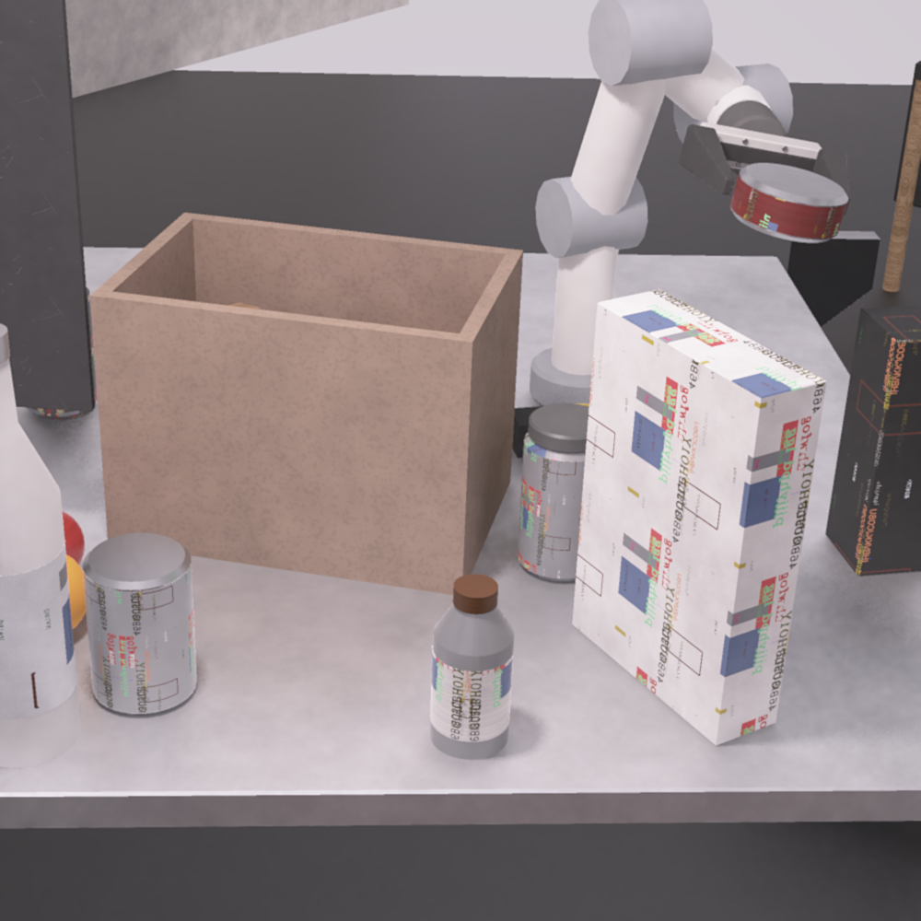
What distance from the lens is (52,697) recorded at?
1.116m

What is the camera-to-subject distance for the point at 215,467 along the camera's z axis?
4.376 feet

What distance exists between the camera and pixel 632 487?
3.916 ft

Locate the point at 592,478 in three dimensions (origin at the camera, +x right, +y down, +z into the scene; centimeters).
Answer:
(9.7, 1.3, 123.5)

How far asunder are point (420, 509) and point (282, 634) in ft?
0.470

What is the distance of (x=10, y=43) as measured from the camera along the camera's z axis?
3.956ft

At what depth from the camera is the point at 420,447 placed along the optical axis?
4.214ft

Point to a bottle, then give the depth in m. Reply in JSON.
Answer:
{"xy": [472, 672], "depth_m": 1.119}

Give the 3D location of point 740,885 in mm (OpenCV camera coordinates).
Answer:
(369, 561, 2219)

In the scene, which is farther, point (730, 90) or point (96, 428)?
point (96, 428)

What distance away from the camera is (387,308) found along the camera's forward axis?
56.96 inches

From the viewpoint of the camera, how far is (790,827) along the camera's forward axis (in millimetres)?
2327

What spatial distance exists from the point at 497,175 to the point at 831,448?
132.07 inches

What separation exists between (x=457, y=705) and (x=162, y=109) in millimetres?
4469

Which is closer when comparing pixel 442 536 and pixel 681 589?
pixel 681 589

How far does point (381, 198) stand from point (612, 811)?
362.8cm

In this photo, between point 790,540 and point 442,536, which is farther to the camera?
point 442,536

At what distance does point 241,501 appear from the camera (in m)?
1.343
